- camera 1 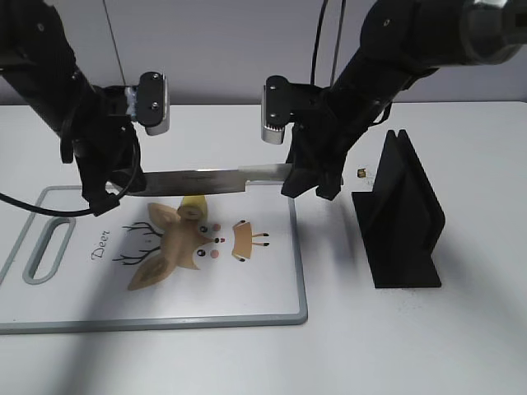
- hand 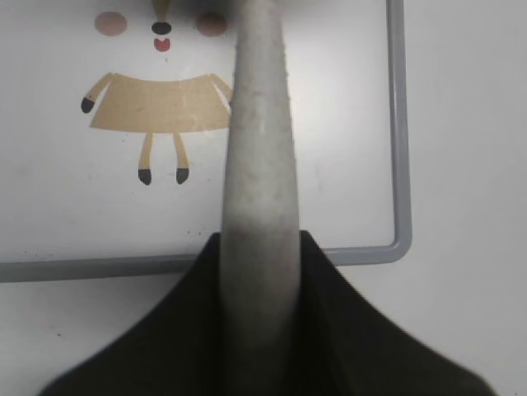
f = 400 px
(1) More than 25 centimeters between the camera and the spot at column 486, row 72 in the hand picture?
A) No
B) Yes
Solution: A) No
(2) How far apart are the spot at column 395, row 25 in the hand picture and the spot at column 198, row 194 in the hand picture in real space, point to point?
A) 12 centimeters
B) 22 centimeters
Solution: A) 12 centimeters
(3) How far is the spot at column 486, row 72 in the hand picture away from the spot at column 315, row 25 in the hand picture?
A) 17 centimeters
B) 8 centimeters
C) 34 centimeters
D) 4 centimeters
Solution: B) 8 centimeters
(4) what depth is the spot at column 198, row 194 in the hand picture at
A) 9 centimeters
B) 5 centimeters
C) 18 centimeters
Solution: C) 18 centimeters
